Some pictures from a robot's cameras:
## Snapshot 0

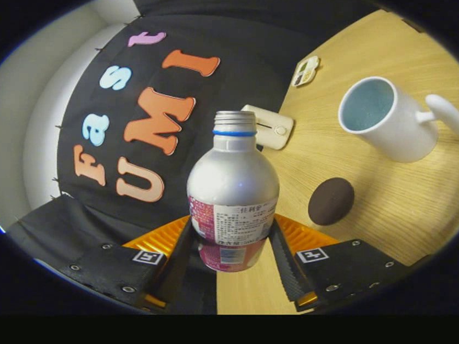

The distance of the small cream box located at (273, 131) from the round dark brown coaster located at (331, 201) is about 29 centimeters.
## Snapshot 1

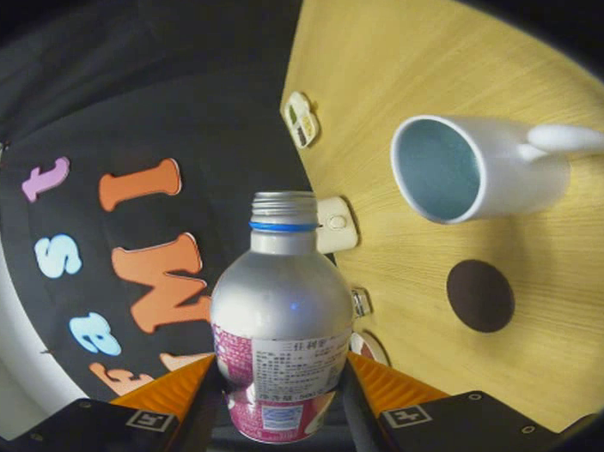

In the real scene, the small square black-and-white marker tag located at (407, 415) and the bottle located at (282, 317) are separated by 6 centimeters, point to point.
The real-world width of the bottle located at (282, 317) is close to 6 centimeters.
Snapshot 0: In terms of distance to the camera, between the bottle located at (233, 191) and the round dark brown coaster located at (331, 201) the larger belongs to the round dark brown coaster.
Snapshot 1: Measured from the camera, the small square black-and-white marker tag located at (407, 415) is 7 centimeters away.
